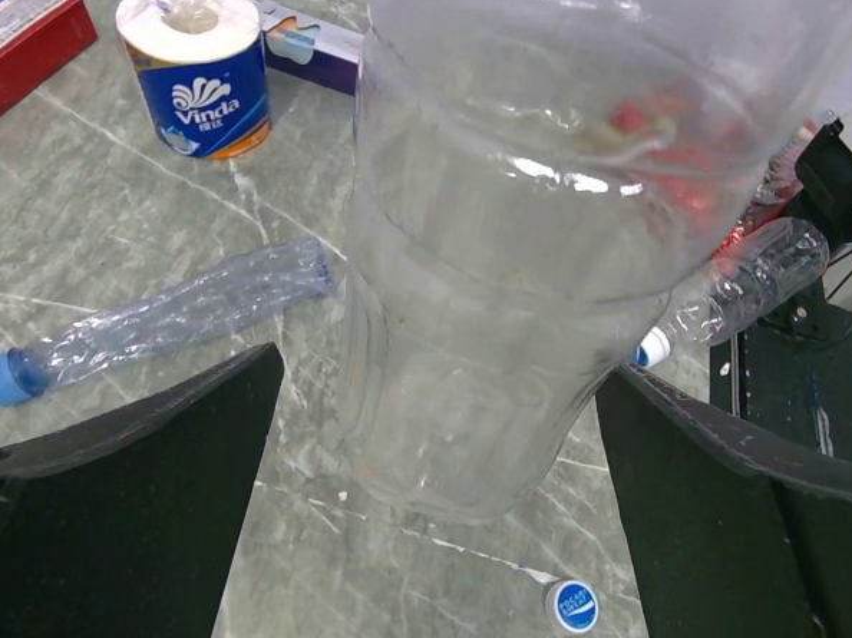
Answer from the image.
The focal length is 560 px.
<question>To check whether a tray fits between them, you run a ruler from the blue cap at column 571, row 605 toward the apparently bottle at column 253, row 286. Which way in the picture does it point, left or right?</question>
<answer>left</answer>
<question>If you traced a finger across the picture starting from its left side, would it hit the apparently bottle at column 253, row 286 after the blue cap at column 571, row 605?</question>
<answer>no</answer>
